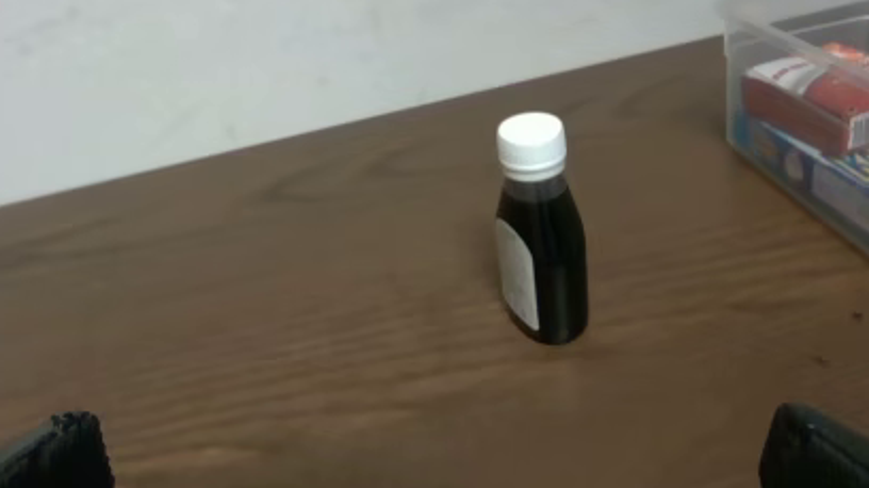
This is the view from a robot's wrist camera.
Would moving the gripper 16cm in its pointing direction leave it still before the red-and-white box at pixel [840, 92]? Answer in JSON.
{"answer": true}
What's the horizontal offset of the red-and-white box at pixel [840, 92] from the tool tip in this view in centimeters? A rough figure will do. Answer in JSON. Count right as positive.
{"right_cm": 21}
